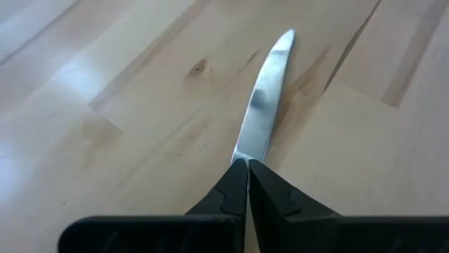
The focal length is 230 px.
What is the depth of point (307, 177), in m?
0.129
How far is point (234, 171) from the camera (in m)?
0.089
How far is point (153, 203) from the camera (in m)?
0.129
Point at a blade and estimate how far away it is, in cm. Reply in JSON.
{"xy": [253, 140], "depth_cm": 13.9}
